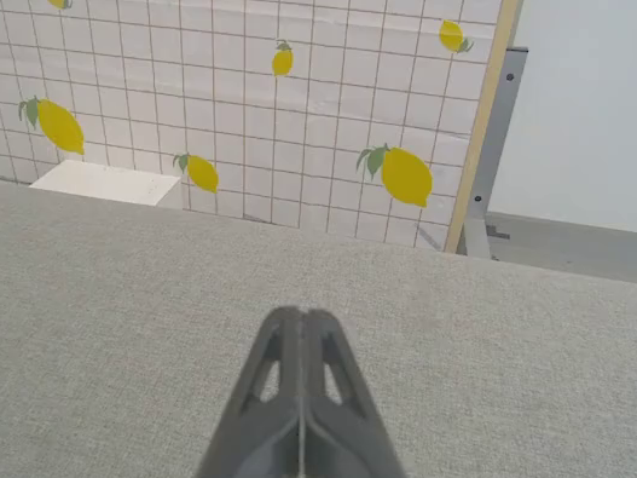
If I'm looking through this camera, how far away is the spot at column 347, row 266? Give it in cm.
41.9 cm.
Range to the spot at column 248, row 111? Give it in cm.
93.9 cm.
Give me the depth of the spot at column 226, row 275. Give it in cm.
39.4 cm.
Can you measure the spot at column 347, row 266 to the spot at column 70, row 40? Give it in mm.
735 mm.
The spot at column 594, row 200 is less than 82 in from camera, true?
Yes.
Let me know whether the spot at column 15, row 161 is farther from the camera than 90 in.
No.
